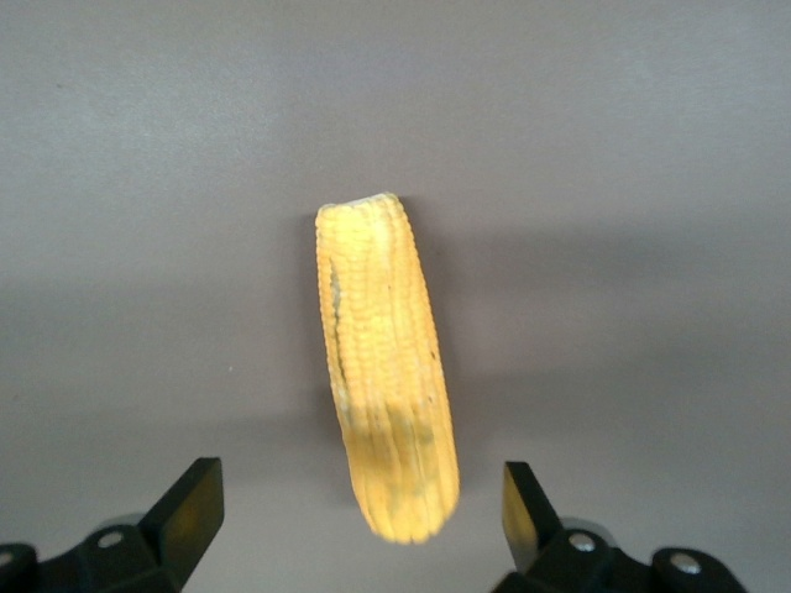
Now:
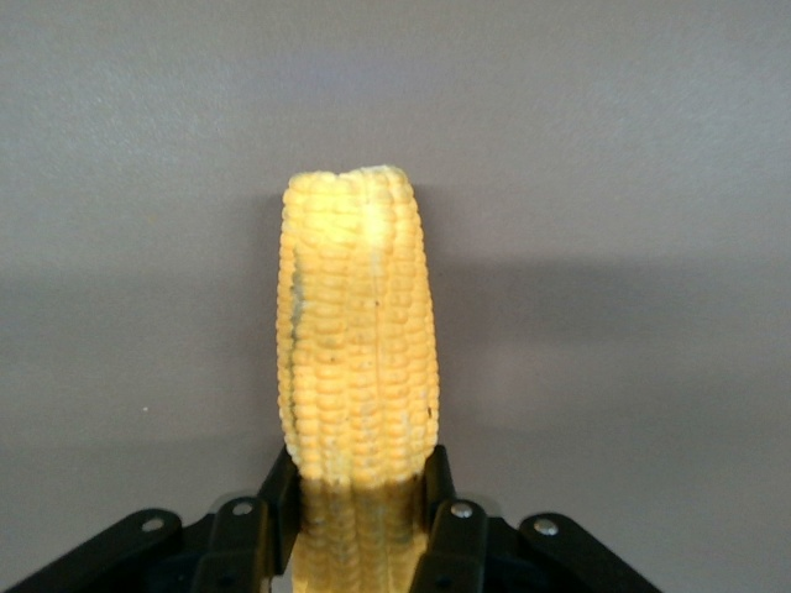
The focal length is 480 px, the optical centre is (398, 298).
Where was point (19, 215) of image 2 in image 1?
[131, 237]
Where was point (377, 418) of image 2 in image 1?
[398, 362]
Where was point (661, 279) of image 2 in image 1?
[609, 244]
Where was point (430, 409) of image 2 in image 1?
[433, 353]
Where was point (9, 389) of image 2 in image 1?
[134, 362]
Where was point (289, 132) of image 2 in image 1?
[317, 159]
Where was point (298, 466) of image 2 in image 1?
[348, 400]
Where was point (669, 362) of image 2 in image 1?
[621, 308]
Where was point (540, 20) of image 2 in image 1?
[497, 56]
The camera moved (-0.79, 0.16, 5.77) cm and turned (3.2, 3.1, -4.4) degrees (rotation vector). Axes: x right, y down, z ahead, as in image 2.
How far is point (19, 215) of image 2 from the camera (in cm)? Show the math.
Same point in image 1: (131, 237)
Lens distortion: small
With the camera's turn undone = (131, 237) rotated by (-3.2, -3.1, 4.4) degrees = (103, 241)
Parallax in x = 103 - 19 = 84 px
Pixels from centre = 103 - 398 = -295 px
Depth = (focal length · move right - pixels from centre · move ahead) / parallax = (480 · (-0.79) - (-295) · 5.77) / 84 = (-379.2 - (-1702.15)) / 84 = 1322.95 / 84 = 15.7 cm
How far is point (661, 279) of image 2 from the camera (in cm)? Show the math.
Same point in image 1: (609, 244)
Lens distortion: small
With the camera's turn undone = (609, 244) rotated by (-3.2, -3.1, 4.4) degrees = (580, 287)
Parallax in x = 580 - 661 = -81 px
Pixels from centre = 580 - 398 = 182 px
Depth = (focal length · move right - pixels from centre · move ahead) / parallax = (480 · (-0.79) - 182 · 5.77) / (-81) = (-379.2 - 1050.14) / (-81) = -1429.34 / (-81) = 17.6 cm
